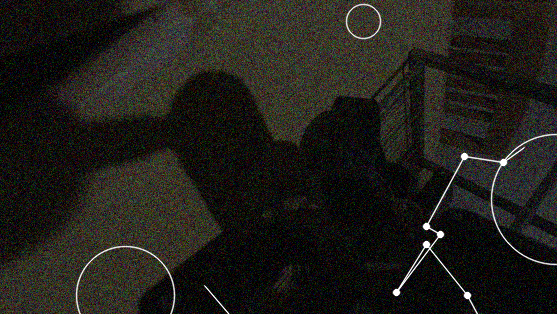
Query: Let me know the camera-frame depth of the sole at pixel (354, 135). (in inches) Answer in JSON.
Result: {"value_in": 6.1}
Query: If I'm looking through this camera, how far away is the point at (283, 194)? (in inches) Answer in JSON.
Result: {"value_in": 16.6}
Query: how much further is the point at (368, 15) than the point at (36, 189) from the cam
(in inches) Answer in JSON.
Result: {"value_in": 5.9}
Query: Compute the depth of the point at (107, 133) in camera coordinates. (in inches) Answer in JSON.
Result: {"value_in": 9.2}
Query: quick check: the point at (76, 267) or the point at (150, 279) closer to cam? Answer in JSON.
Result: {"value": "point at (76, 267)"}
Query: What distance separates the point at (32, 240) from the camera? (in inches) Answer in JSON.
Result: {"value_in": 9.2}
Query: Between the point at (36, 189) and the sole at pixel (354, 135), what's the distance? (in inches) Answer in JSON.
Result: {"value_in": 8.5}
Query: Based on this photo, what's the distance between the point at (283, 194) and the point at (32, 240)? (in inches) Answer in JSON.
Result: {"value_in": 10.4}
